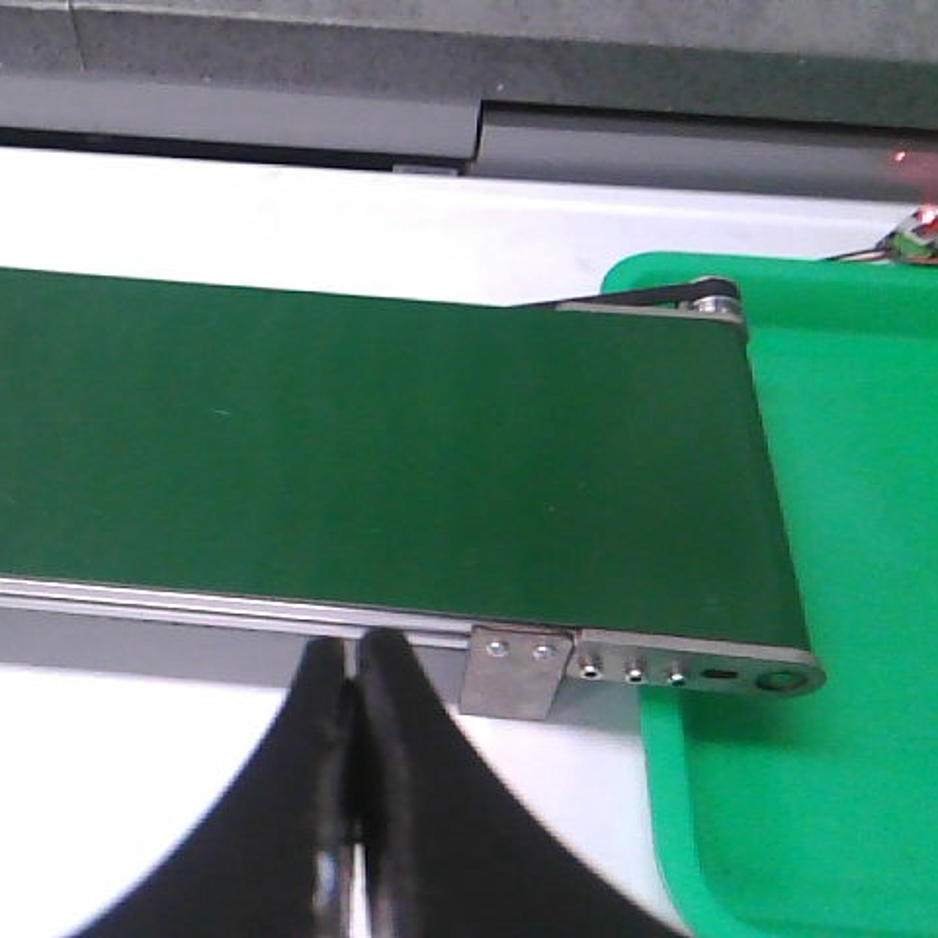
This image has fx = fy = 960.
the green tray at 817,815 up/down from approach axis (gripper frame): 17.5 cm down
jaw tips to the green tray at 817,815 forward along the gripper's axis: 18.2 cm
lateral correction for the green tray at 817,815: Right
